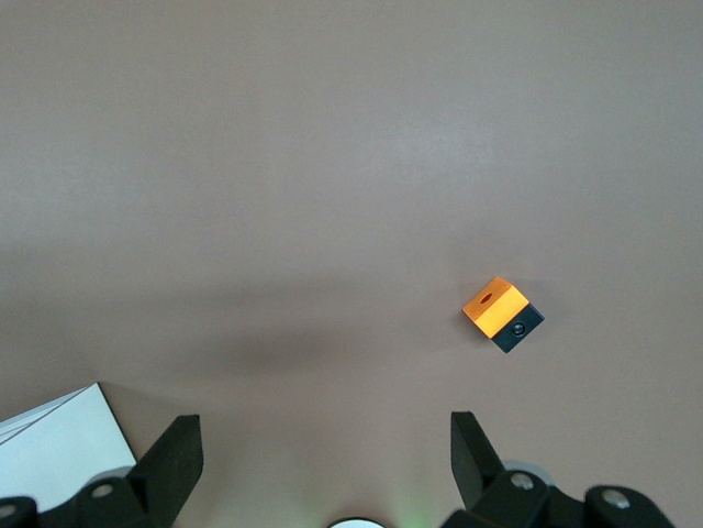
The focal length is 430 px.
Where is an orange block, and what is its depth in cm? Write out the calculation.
Position in the image: (499, 301)
Opposite edges: (477, 324), (515, 287)
Size in the image = √((515 - 477)² + (324 - 287)²) = 53 px
Actual size ≈ 6.9 cm
Distance from the camera = focal length · actual size / size in the image = 430 · 6.9 / 53 = 56.0 cm
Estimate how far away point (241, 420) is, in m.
0.683
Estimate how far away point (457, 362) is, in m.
0.656
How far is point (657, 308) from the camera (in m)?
0.632
